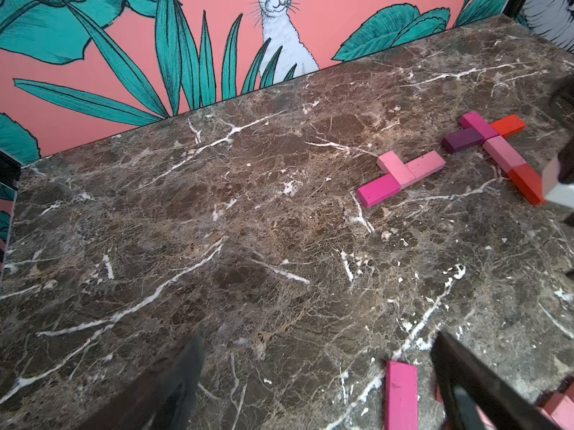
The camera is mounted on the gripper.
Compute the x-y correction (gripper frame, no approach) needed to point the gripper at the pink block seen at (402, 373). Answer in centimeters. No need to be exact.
Right: 9 centimeters, down: 17 centimeters.
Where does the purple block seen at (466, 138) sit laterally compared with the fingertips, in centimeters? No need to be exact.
Right: 26 centimeters.
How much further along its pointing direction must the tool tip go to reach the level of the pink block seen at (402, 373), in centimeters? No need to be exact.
9 centimeters.
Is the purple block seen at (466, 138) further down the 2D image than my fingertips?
No.
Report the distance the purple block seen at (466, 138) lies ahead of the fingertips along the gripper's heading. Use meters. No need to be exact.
0.35 meters.
